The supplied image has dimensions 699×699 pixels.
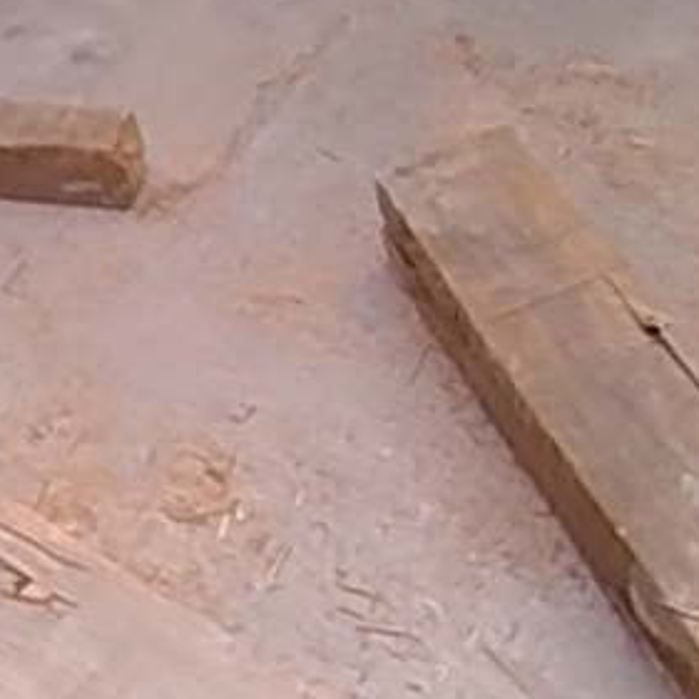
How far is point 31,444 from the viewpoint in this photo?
479 millimetres

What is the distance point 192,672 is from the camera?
1.268 ft

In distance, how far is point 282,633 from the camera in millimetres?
419

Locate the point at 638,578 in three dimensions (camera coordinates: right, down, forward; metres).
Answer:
(0.077, 0.061, 0.379)

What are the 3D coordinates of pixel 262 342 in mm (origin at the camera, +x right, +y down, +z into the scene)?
(-29, -3, 496)

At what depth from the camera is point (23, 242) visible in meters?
0.54

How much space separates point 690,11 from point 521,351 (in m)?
0.23

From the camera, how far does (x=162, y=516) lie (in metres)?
0.45

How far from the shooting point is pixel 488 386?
1.470 ft

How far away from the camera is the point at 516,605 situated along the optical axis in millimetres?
415

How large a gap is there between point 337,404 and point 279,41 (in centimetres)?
19.8

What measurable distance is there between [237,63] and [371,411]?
19.5 cm

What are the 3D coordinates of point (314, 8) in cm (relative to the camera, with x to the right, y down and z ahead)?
(-1.5, -14.6, 61.4)

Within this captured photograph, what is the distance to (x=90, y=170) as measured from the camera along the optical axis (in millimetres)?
537

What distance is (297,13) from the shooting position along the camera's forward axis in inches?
24.17

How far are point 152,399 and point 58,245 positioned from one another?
89 mm
